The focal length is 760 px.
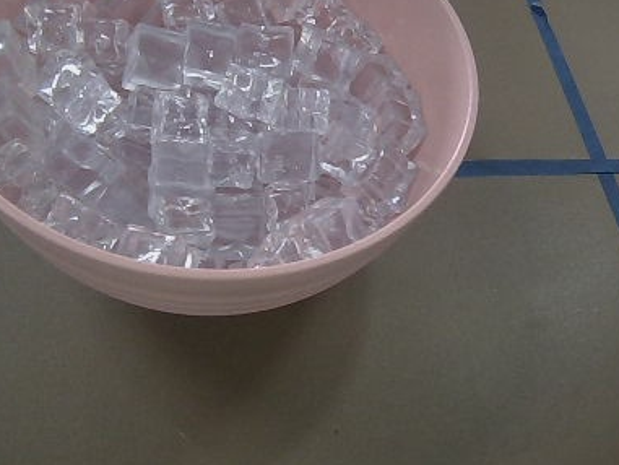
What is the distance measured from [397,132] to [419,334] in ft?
0.298

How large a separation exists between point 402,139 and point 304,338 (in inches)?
3.75

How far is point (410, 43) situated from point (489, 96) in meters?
0.113

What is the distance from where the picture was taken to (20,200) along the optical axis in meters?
0.264

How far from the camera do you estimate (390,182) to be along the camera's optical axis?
305mm

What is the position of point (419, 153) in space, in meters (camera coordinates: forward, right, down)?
(0.312, 0.046, -0.033)

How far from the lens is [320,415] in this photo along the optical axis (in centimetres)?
31.0

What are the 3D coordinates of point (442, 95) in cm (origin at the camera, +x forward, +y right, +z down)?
(30.8, 5.5, -5.7)

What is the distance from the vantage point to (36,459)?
287mm

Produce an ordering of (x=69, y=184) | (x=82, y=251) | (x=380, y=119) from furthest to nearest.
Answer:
1. (x=380, y=119)
2. (x=69, y=184)
3. (x=82, y=251)

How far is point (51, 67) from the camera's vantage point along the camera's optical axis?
28.8 centimetres

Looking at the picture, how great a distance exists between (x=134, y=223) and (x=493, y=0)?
0.981 ft

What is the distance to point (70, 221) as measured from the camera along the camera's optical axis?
0.260 metres

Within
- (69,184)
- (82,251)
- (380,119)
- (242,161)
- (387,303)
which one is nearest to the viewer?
(82,251)

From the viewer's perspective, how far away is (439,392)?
32.3 cm

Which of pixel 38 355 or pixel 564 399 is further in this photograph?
pixel 564 399

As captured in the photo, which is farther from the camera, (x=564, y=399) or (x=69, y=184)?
(x=564, y=399)

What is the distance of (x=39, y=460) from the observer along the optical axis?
287 millimetres

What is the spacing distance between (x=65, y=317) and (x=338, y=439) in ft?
0.400

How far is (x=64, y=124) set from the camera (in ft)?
0.908

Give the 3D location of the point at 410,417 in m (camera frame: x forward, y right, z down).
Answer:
(0.315, 0.042, 0.077)

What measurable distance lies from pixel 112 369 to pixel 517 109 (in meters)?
0.257

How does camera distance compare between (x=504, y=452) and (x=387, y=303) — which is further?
(x=387, y=303)
